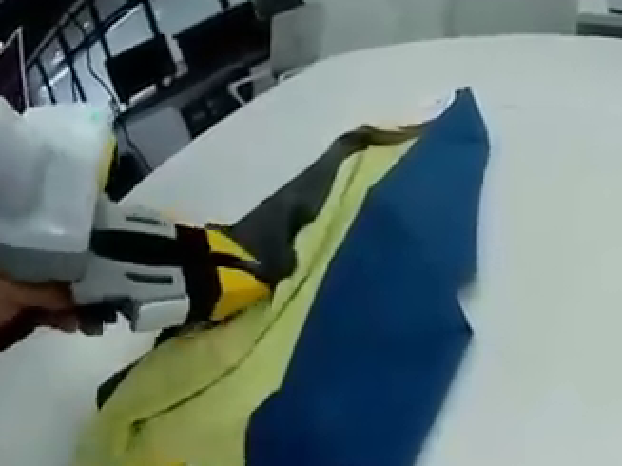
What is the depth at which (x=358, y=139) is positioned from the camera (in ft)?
1.373

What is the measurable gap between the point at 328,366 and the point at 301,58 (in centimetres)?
217.9

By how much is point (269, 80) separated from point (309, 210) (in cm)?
219.9

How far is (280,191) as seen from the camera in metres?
0.389

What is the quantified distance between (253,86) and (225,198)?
211.4 cm

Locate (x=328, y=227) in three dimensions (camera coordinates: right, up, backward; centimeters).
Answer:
(1.3, 0.4, -30.9)

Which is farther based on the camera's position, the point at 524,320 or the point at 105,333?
the point at 105,333

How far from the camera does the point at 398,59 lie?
88.6 centimetres

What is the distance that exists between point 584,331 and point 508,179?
0.172 metres

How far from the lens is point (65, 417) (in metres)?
0.233

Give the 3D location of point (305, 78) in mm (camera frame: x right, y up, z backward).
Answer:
(-28, 389, -966)

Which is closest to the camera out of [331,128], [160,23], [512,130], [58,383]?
[58,383]

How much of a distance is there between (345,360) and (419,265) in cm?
6.9

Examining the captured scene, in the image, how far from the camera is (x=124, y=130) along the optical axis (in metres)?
2.236

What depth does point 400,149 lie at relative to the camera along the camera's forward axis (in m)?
0.384

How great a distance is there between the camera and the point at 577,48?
747 millimetres

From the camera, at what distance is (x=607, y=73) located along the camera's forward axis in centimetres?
53.7

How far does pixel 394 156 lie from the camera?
0.374 m

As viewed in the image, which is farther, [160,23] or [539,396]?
[160,23]

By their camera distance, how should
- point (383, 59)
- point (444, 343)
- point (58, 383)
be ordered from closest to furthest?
1. point (444, 343)
2. point (58, 383)
3. point (383, 59)

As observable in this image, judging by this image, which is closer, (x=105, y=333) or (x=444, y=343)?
(x=444, y=343)

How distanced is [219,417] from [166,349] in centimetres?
8.0

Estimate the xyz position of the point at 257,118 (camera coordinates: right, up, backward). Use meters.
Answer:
(-0.104, 0.212, -0.724)
